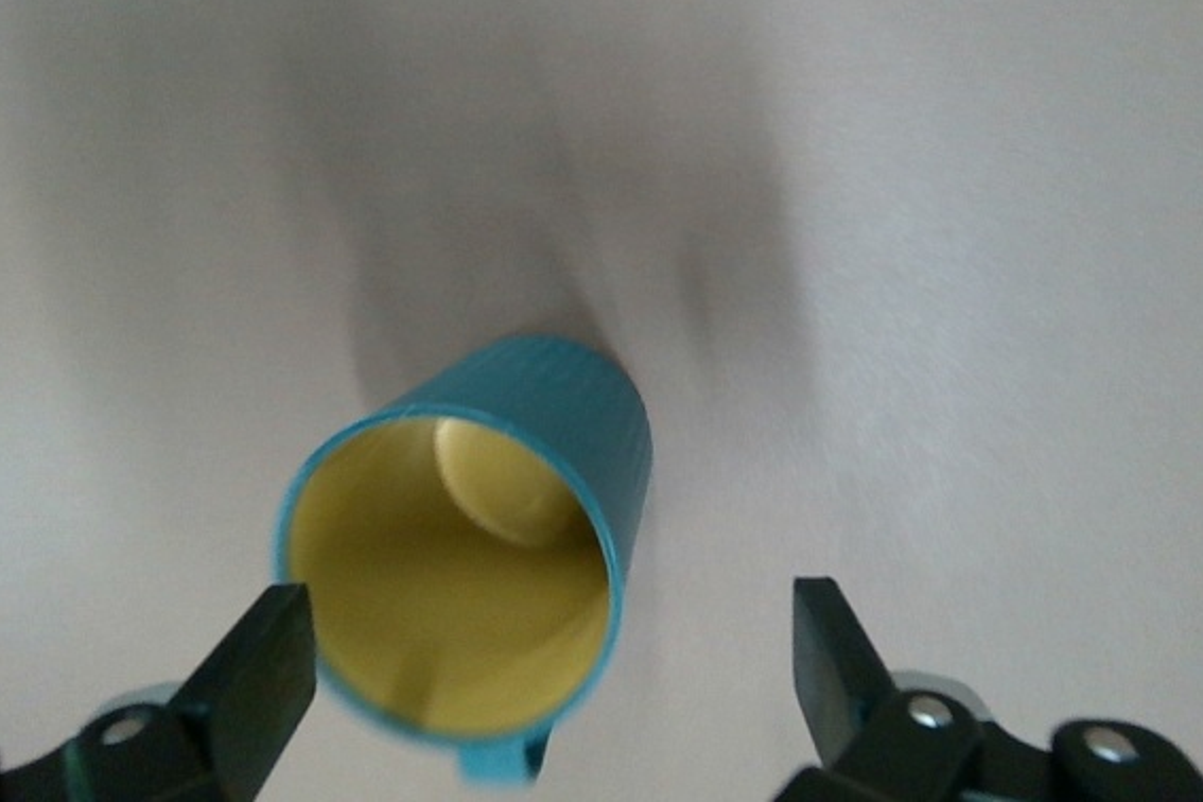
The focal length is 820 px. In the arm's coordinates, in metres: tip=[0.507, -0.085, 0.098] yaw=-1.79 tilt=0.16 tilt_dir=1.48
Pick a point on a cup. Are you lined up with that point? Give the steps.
Cup: at (459, 527)
Spot straight below the gripper: (622, 437)
Offset right in the picture ≈ -0.048 m
Offset up in the picture ≈ -0.024 m
Picture right, in the arm's axes = (cos(yaw), sin(yaw)) = (cos(-1.79), sin(-1.79)) = (-0.217, -0.976)
Picture up, in the arm's axes = (-sin(yaw), cos(yaw)) = (0.976, -0.217)
Move = offset right × picture right + offset up × picture up = -0.048 × (-0.217, -0.976) + (-0.024) × (0.976, -0.217) = (-0.013, 0.052) m
New position = tip + move = (0.507, -0.085) + (-0.013, 0.052) = (0.494, -0.033) m
Distance to move = √((-0.013)² + 0.052²) = 0.054 m
Lined up (within 0.02 m)? 0.054 ≥ 0.02, so no
